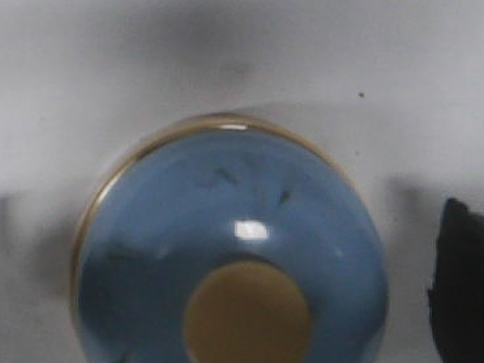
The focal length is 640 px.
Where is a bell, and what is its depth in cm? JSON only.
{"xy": [231, 285], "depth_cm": 10.1}
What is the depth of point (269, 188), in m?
0.109
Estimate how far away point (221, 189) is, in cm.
10.9
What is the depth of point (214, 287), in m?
0.101
